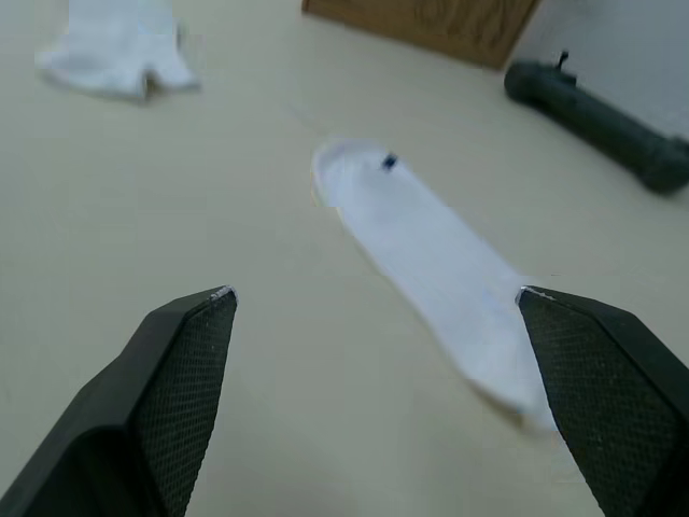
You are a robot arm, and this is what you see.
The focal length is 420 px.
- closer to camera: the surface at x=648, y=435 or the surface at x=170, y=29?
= surface at x=648, y=435
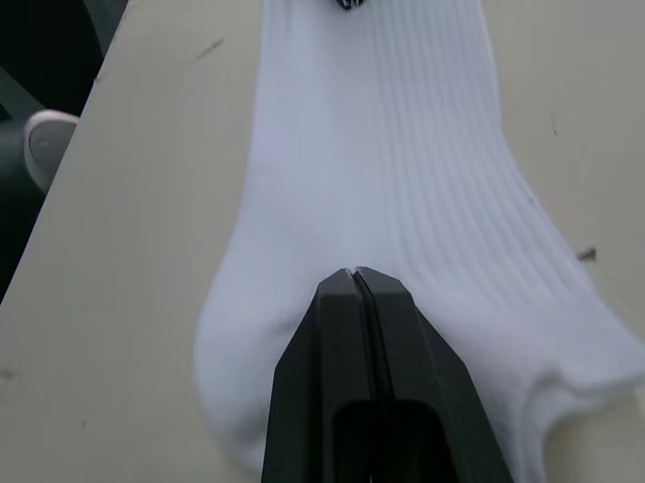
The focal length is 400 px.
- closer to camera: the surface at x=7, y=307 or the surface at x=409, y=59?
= surface at x=7, y=307
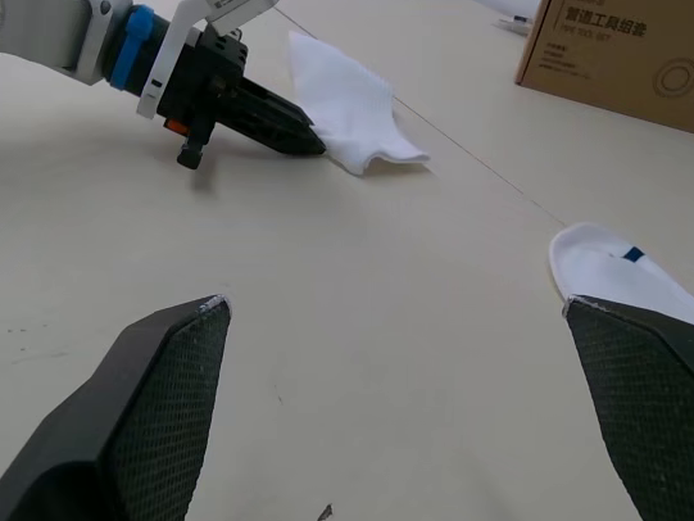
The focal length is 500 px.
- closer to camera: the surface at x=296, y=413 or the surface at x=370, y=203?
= surface at x=296, y=413
